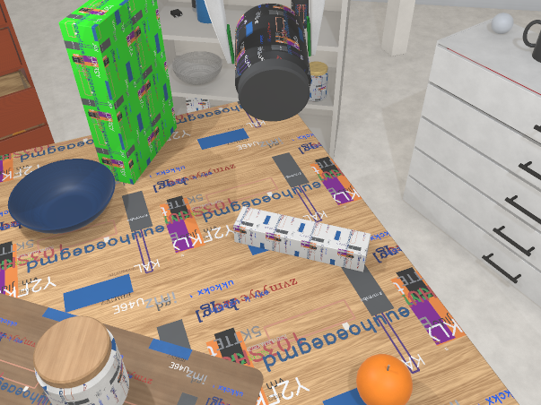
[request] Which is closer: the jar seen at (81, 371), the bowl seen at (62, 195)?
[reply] The jar.
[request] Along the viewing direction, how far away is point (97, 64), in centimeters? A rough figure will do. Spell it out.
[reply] Seventy-six centimetres.
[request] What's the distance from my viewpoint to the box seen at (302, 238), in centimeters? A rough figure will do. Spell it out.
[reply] Seventy-nine centimetres.
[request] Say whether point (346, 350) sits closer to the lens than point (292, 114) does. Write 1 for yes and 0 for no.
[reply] 0
